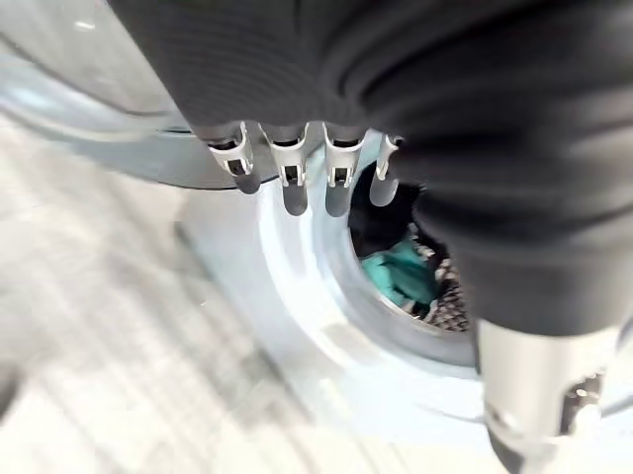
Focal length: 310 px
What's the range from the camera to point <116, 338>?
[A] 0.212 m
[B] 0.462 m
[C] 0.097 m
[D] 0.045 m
[B] 0.462 m
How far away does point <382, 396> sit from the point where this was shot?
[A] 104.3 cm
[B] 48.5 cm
[B] 48.5 cm
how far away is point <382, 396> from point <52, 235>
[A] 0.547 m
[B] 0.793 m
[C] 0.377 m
[A] 0.547 m
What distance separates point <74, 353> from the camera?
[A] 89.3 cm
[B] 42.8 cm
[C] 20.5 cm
[B] 42.8 cm
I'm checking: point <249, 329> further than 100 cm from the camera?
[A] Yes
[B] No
[B] No
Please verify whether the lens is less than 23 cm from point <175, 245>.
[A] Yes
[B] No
[B] No
